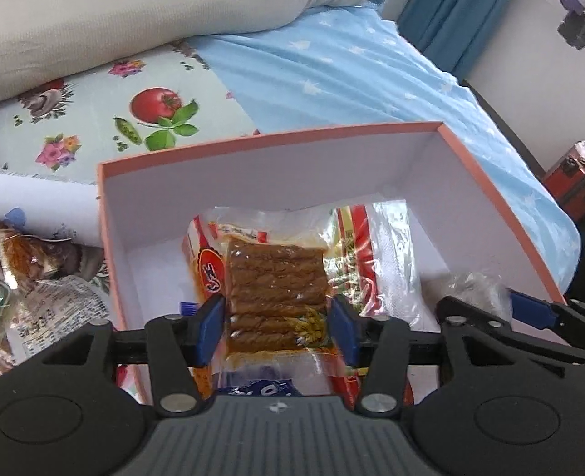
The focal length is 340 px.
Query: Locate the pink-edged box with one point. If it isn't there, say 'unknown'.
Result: (371,164)
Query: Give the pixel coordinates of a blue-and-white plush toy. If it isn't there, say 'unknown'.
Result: unknown
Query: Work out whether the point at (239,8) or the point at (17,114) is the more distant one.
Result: The point at (239,8)
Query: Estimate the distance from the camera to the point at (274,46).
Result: 51 cm
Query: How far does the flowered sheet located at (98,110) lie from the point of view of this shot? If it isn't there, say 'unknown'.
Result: 36 cm
